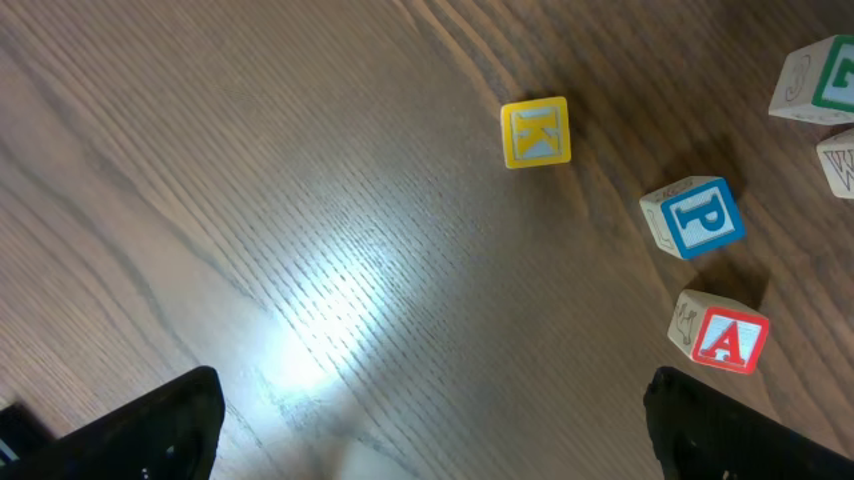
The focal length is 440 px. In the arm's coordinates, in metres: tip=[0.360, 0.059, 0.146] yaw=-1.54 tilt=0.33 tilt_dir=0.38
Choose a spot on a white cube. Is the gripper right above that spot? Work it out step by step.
White cube: at (834, 148)
Spot straight below the gripper: (460, 260)
Offset right in the picture ≈ 0.176 m
Offset up in the picture ≈ 0.063 m
Picture right, in the arm's axes = (cos(yaw), sin(yaw)) = (cos(-1.54), sin(-1.54)) = (0.031, -1.000)
Picture up, in the arm's axes = (-sin(yaw), cos(yaw)) = (1.000, 0.031)
Move = offset right * picture right + offset up * picture up = 0.176 * (0.031, -1.000) + 0.063 * (1.000, 0.031) = (0.068, -0.174) m
New position = tip + move = (0.360, 0.059) + (0.068, -0.174) = (0.428, -0.115) m
Length of the move = sqrt(0.068^2 + (-0.174)^2) = 0.187 m
Lined up (within 0.02 m)? 0.187 >= 0.02, so no
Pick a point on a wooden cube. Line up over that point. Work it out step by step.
Wooden cube: at (718, 331)
Spot straight below the gripper: (460, 260)
Offset right in the picture ≈ 0.125 m
Offset up in the picture ≈ -0.024 m
Picture right, in the arm's axes = (cos(yaw), sin(yaw)) = (cos(-1.54), sin(-1.54)) = (0.031, -1.000)
Picture up, in the arm's axes = (-sin(yaw), cos(yaw)) = (1.000, 0.031)
Move = offset right * picture right + offset up * picture up = 0.125 * (0.031, -1.000) + (-0.024) * (1.000, 0.031) = (-0.020, -0.126) m
New position = tip + move = (0.360, 0.059) + (-0.020, -0.126) = (0.340, -0.067) m
Length of the move = sqrt((-0.020)^2 + (-0.126)^2) = 0.128 m
Lined up before the move (within 0.02 m)? 0.128 >= 0.02, so no
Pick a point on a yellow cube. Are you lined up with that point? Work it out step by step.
Yellow cube: at (535, 119)
Spot straight below the gripper: (460, 260)
Offset right in the picture ≈ 0.035 m
Offset up in the picture ≈ 0.074 m
Picture right, in the arm's axes = (cos(yaw), sin(yaw)) = (cos(-1.54), sin(-1.54)) = (0.031, -1.000)
Picture up, in the arm's axes = (-sin(yaw), cos(yaw)) = (1.000, 0.031)
Move = offset right * picture right + offset up * picture up = 0.035 * (0.031, -1.000) + 0.074 * (1.000, 0.031) = (0.075, -0.033) m
New position = tip + move = (0.360, 0.059) + (0.075, -0.033) = (0.435, 0.026) m
Length of the move = sqrt(0.075^2 + (-0.033)^2) = 0.082 m
Lined up (within 0.02 m)? 0.082 >= 0.02, so no
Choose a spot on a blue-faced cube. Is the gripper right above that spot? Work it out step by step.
Blue-faced cube: at (689, 208)
Spot straight below the gripper: (460, 260)
Offset right in the picture ≈ 0.106 m
Offset up in the picture ≈ 0.034 m
Picture right, in the arm's axes = (cos(yaw), sin(yaw)) = (cos(-1.54), sin(-1.54)) = (0.031, -1.000)
Picture up, in the arm's axes = (-sin(yaw), cos(yaw)) = (1.000, 0.031)
Move = offset right * picture right + offset up * picture up = 0.106 * (0.031, -1.000) + 0.034 * (1.000, 0.031) = (0.037, -0.105) m
New position = tip + move = (0.360, 0.059) + (0.037, -0.105) = (0.397, -0.046) m
Length of the move = sqrt(0.037^2 + (-0.105)^2) = 0.111 m
Lined up (within 0.02 m)? 0.111 >= 0.02, so no
